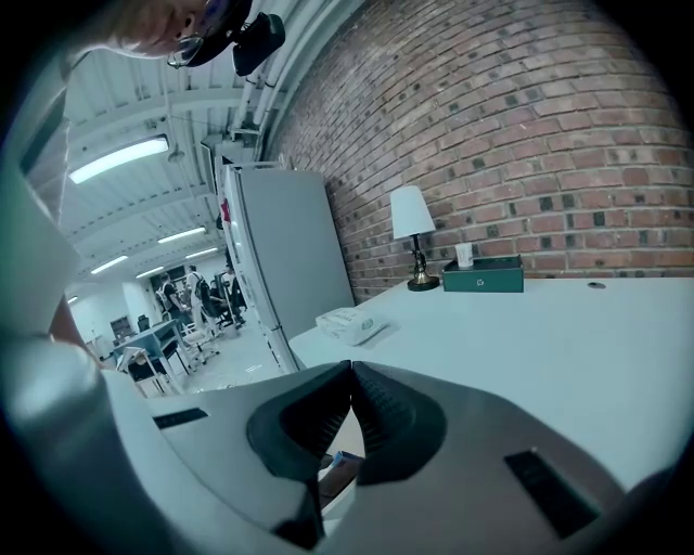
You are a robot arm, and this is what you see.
the spot at 204,351 camera depth (inches):
92.7
the spot at 296,272 camera distance (inches):
34.2
camera range to the spot at 453,371 (inches):
8.6
